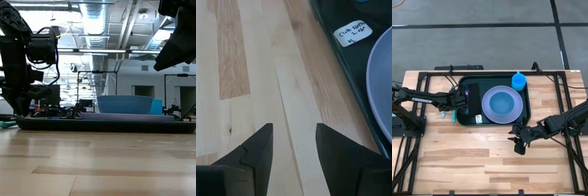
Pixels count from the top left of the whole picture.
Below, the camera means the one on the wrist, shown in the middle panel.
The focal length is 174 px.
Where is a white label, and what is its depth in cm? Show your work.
Pixel: (353, 33)
Edges: (337, 40), (367, 25)
Span in the image = sqrt((367 - 337)**2 + (40 - 25)**2) = 34 px
True span ~ 5.5 cm
Depth = focal length * true span / span in the image = 174 * 5.5 / 34 = 28.1 cm
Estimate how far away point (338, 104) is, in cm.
23.2
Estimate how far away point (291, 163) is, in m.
0.203
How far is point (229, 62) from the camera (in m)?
0.290
